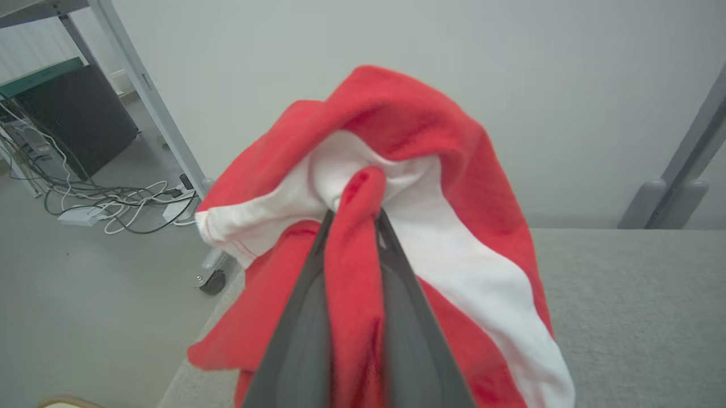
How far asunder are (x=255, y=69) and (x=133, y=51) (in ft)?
0.859

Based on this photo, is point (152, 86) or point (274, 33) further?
point (152, 86)

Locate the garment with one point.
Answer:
(431, 135)

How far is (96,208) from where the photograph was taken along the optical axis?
42.83 inches

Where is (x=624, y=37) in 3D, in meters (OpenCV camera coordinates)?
(0.347, -0.218, 0.350)

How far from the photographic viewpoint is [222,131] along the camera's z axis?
594 mm

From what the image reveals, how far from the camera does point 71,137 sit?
1.220m

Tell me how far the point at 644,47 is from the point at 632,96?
0.069m

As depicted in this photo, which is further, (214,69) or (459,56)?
(214,69)

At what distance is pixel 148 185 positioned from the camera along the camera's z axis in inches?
46.59

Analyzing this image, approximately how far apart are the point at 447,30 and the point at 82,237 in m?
1.397

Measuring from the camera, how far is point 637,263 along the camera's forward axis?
0.784 ft

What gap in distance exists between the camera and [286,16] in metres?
0.420

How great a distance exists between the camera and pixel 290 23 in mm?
426

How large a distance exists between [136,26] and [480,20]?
1.928 ft

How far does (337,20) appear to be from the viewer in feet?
1.347

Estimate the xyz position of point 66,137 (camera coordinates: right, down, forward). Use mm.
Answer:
(-1381, -283, 1198)

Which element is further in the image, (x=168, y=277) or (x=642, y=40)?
(x=168, y=277)
